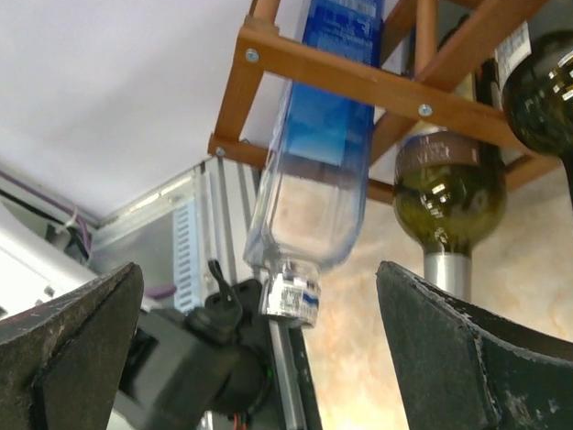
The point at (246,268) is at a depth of 43.9 centimeters.
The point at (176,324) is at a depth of 26.1 centimeters.
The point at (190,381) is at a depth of 25.1 centimeters.
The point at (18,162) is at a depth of 50.5 centimeters.
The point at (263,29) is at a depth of 21.3 centimeters.
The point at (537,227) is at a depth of 32.0 centimeters.
